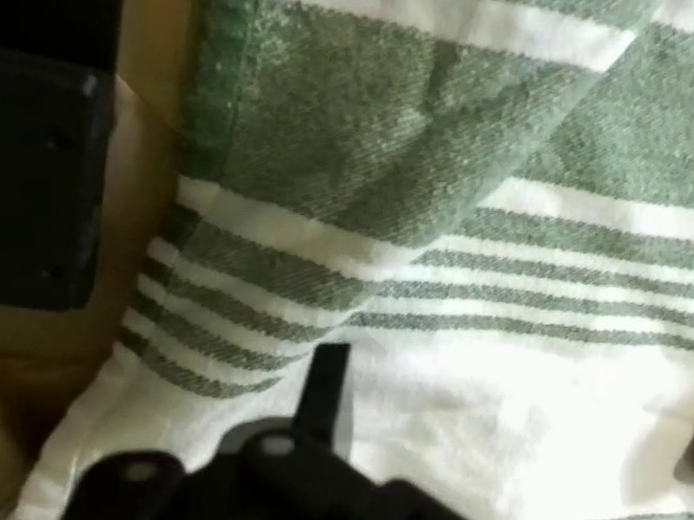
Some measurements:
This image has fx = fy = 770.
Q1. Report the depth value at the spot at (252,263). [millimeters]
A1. 221 mm

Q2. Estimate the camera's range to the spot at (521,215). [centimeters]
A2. 25.8 cm

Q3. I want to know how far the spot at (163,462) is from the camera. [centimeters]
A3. 11.2 cm

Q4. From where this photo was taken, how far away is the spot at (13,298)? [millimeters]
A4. 196 mm

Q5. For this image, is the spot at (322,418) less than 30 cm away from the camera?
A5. yes

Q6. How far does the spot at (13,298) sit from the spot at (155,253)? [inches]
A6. 1.9 in

